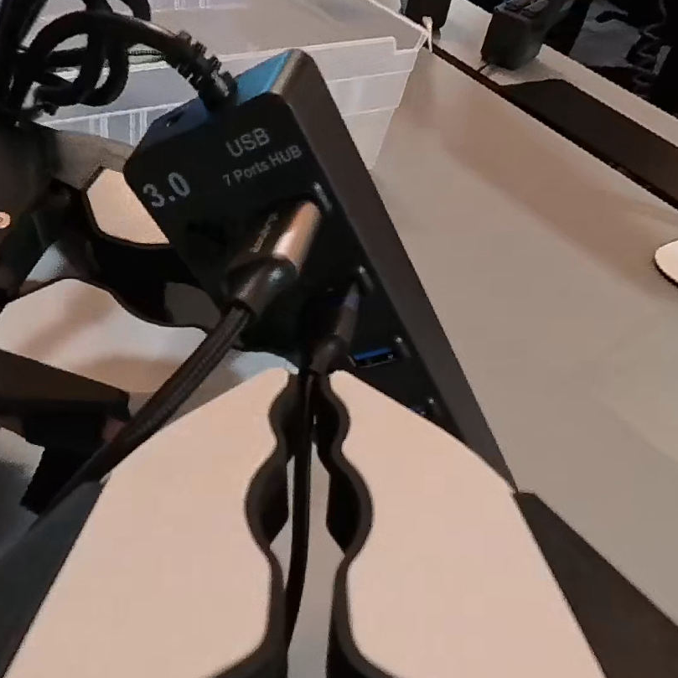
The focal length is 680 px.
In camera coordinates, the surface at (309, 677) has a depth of 9 inches.
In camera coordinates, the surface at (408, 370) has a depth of 7 inches.
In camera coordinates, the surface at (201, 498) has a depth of 4 inches.
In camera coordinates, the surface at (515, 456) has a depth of 14 inches.
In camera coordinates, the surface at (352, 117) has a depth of 19 inches.
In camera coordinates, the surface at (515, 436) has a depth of 14 inches.
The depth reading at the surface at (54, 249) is 8 inches.
